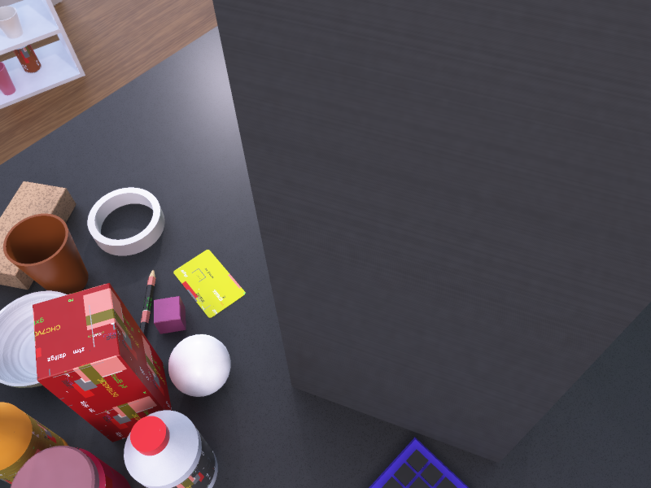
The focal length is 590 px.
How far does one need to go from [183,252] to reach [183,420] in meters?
0.28

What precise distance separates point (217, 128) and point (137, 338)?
16.00 inches

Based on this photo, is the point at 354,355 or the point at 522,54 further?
the point at 354,355

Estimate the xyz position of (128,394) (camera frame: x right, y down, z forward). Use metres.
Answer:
(-0.184, 0.141, 0.550)

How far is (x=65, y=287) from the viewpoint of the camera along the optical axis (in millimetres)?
707

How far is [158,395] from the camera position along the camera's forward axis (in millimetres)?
595

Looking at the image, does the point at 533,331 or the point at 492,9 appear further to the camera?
the point at 533,331

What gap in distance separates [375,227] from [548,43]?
15.7 centimetres

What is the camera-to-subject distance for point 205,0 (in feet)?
8.47

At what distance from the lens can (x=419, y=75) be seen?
0.25 m

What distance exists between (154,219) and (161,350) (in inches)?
6.94

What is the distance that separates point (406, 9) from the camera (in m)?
0.22

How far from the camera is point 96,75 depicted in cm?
232.9

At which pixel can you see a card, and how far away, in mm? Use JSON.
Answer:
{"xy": [209, 283], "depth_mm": 735}

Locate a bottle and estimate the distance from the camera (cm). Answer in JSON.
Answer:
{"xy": [169, 453], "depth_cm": 50.6}

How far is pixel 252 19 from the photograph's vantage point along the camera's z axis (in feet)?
0.84

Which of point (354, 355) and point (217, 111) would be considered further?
point (217, 111)

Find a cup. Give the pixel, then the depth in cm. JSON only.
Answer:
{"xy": [40, 246], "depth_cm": 71.3}

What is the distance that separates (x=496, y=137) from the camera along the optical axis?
25.9 centimetres

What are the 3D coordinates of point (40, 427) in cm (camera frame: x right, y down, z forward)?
(-27.6, 17.8, 56.9)
